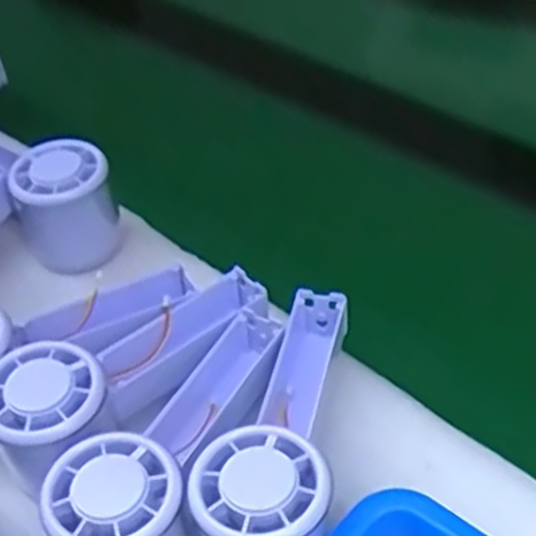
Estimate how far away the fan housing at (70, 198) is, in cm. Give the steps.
Edge pixels: (63, 138), (63, 273)
Physical span ≈ 8.3 cm
Span in pixels = 273 - 138 = 135 px
Focal length ≈ 820 px
Distance = focal length · physical span / span in pixels = 820 · 8.3 / 135 = 50.4 cm
